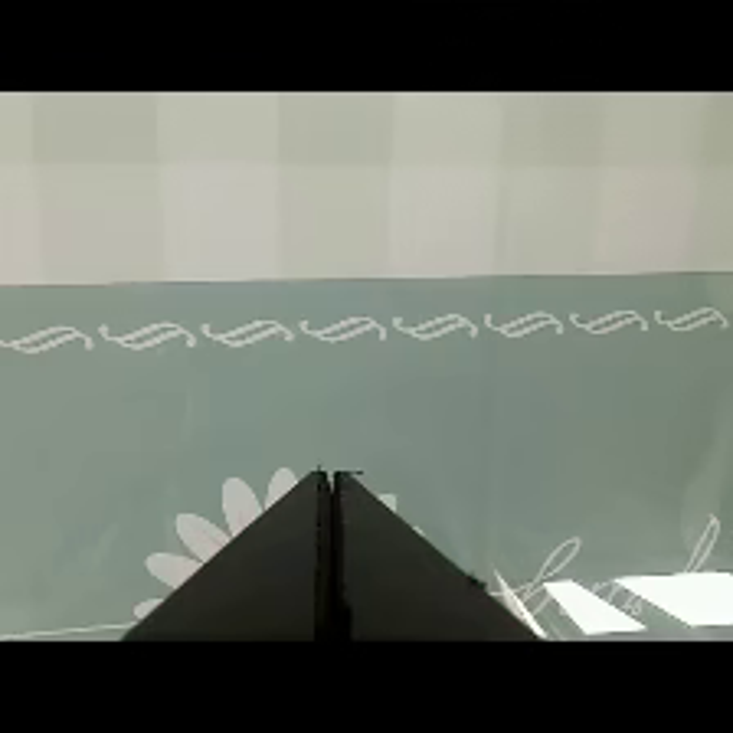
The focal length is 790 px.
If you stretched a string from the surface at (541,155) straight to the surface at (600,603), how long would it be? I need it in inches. About 7.5 inches.
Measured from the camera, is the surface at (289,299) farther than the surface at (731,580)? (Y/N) N.
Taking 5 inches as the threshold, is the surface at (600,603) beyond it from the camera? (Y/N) Y.
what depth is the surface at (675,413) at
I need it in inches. About 12.7 inches.
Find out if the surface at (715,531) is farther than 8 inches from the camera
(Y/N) Y.
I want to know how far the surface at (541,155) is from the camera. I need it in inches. About 11.2 inches.
